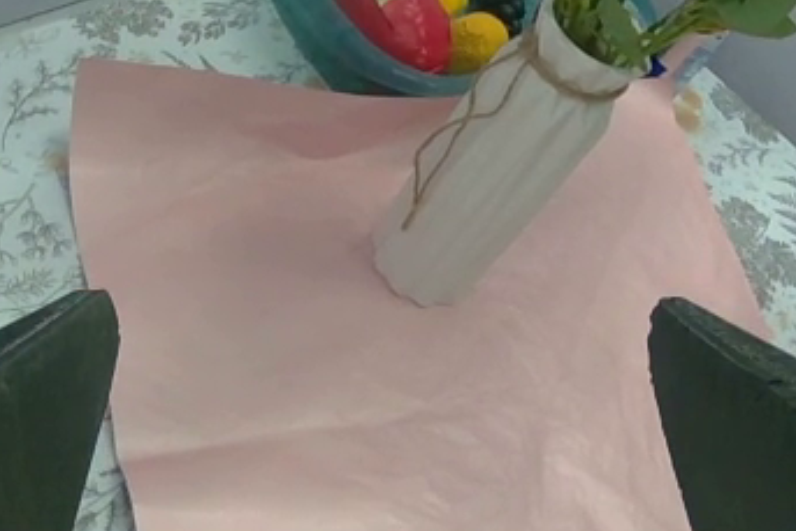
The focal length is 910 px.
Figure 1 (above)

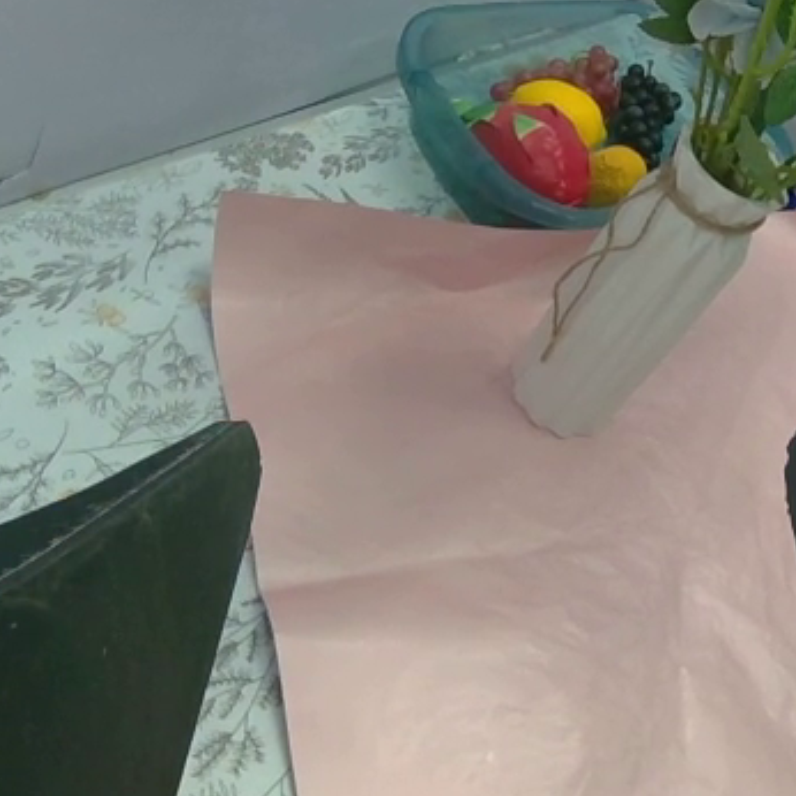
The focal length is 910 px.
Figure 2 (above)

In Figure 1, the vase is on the right.
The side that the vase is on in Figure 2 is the right.
